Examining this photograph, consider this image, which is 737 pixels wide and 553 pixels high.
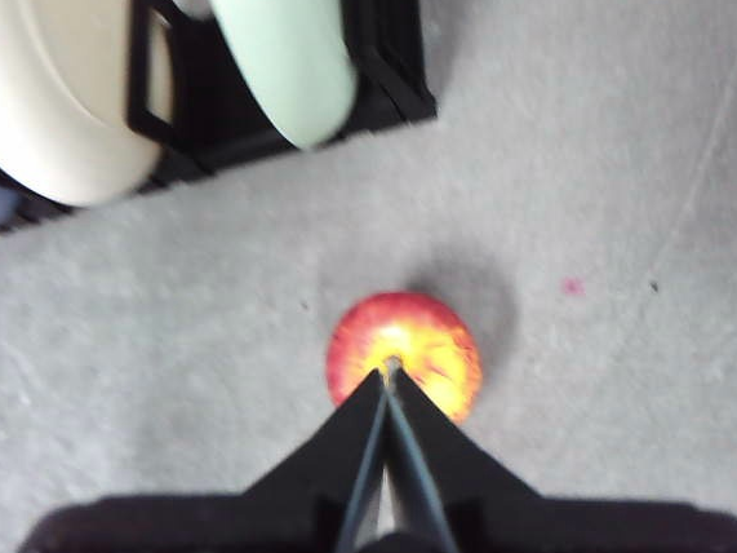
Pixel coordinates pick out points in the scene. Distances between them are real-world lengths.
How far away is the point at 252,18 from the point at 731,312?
9.41 inches

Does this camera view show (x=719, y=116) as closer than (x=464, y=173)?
Yes

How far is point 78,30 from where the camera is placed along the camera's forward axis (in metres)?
0.317

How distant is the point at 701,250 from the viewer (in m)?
0.270

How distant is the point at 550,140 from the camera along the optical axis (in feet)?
1.015

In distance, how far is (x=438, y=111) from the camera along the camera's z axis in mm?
343

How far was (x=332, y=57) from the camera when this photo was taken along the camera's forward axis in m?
0.264

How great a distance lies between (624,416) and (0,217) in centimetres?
47.5

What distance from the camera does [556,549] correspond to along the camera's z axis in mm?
53

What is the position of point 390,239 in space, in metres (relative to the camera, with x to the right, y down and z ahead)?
(0.013, -0.022, 0.345)

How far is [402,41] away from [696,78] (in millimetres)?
150

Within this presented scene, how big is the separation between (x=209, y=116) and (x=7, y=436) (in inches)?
11.90

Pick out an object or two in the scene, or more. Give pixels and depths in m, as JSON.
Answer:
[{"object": "apple", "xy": [404, 354], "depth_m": 0.265}]

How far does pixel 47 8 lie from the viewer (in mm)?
294

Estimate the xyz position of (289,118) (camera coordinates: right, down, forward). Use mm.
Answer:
(-34, -69, 253)

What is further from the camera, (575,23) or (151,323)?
(151,323)

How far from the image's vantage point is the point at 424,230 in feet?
1.103

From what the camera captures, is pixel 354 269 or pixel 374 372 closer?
pixel 374 372
